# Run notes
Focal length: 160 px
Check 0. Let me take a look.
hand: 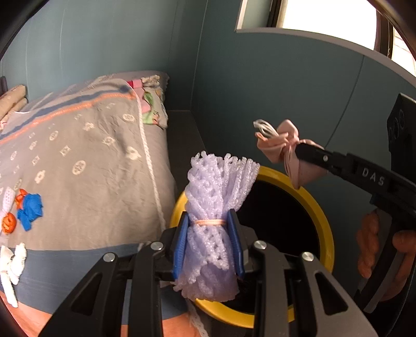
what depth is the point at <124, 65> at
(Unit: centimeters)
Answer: 109.9 cm
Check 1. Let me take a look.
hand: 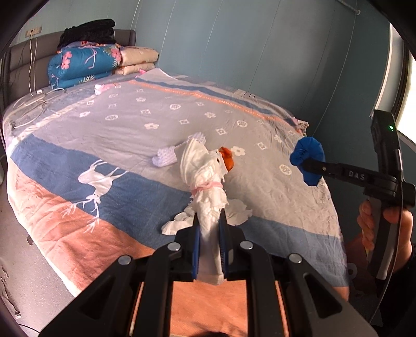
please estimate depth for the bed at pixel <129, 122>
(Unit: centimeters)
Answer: 45.8 cm
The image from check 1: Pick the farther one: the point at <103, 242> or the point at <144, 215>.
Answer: The point at <144, 215>
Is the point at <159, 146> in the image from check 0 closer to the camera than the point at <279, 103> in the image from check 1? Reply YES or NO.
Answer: YES
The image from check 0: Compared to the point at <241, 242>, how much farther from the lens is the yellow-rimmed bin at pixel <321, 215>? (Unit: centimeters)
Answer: 16.0 cm
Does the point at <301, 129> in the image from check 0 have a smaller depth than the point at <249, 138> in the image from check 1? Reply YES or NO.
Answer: YES
